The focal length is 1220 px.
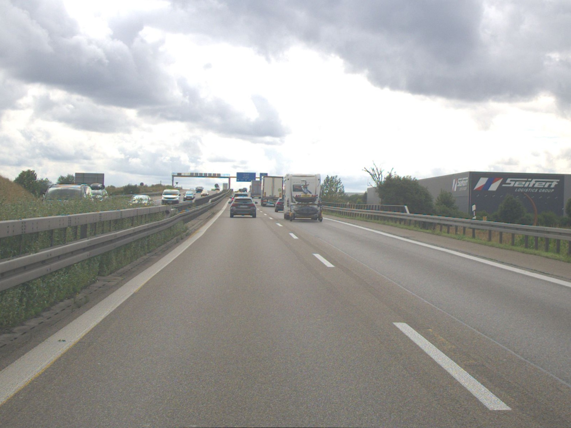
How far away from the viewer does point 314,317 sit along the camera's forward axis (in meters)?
15.5

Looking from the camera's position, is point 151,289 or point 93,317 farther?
point 151,289

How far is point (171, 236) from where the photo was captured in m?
37.5

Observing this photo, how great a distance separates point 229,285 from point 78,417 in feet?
41.2

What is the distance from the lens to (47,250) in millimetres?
15912

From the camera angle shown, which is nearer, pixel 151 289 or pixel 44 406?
pixel 44 406

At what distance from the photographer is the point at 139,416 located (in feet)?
27.7

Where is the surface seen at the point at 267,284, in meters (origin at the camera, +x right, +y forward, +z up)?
(-0.31, 21.31, -1.21)

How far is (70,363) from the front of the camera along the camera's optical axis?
11.1 metres

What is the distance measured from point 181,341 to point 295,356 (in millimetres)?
1689

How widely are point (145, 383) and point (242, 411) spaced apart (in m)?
1.54

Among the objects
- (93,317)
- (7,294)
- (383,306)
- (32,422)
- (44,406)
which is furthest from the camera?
(383,306)

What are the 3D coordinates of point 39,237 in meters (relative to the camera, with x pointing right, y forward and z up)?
(-3.38, 16.72, -0.32)

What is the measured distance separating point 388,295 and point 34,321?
638 cm

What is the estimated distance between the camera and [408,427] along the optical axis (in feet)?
27.0

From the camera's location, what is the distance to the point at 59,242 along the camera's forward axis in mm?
18372

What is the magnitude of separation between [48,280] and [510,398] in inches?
310

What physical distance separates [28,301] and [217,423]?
6.54m

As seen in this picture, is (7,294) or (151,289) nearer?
(7,294)

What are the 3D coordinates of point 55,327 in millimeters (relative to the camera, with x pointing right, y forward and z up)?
(-2676, 14168, -1316)

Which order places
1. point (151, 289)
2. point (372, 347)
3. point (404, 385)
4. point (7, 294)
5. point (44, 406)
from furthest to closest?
point (151, 289), point (7, 294), point (372, 347), point (404, 385), point (44, 406)

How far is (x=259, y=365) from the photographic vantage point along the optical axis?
11117mm

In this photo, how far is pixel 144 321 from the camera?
14.8m
